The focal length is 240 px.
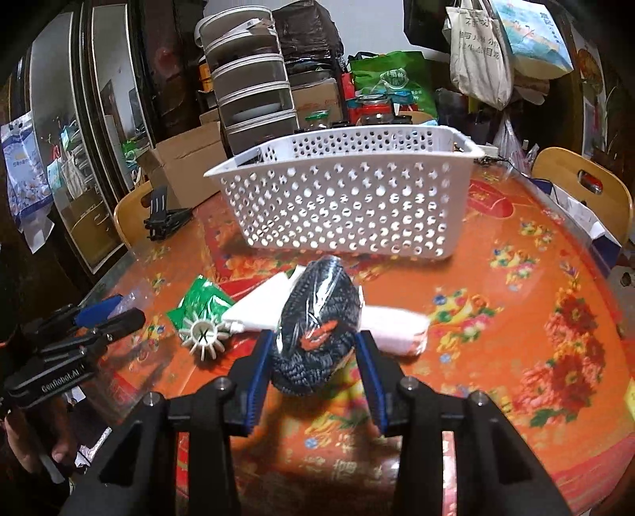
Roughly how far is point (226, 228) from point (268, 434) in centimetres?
36.0

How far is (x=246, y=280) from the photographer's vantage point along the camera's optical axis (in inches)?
11.21

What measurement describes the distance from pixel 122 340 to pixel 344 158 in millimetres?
338

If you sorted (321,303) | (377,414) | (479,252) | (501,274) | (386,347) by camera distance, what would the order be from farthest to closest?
(479,252) → (501,274) → (386,347) → (321,303) → (377,414)

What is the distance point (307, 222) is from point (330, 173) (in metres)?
0.07

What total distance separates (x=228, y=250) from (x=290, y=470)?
11.99 inches

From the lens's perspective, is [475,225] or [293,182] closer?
[293,182]

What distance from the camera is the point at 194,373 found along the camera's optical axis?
0.632 feet

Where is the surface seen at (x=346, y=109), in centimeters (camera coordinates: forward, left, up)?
(94.4, -14.9, 75.6)

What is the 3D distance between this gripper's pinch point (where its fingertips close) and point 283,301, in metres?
0.08

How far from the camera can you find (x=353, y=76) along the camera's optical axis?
2.997 ft

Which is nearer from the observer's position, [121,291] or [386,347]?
[386,347]

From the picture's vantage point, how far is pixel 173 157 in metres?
0.47

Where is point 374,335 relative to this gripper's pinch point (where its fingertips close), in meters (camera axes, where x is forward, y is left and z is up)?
(0.036, -0.041, -0.008)

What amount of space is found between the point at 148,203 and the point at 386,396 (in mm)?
846

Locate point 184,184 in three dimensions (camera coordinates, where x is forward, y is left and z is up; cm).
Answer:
(51.4, 32.2, 21.8)

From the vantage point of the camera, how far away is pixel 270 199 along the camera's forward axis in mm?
244

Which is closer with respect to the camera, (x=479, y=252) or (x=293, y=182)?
(x=293, y=182)

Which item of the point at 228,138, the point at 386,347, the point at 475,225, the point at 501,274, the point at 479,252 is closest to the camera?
the point at 386,347

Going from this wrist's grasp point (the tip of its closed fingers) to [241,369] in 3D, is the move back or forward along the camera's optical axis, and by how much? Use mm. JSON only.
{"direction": "back", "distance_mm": 47}

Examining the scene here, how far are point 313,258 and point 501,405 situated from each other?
9.74 inches

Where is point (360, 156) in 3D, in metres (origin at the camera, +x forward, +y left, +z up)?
(0.180, -0.038, 0.094)

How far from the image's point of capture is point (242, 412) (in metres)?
0.06

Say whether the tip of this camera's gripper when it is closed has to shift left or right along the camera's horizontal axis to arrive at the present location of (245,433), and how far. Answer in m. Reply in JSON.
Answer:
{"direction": "left", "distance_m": 0.022}

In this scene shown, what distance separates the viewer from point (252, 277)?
0.29 m

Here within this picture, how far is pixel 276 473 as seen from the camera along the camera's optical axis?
119mm

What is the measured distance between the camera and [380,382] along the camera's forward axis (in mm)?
75
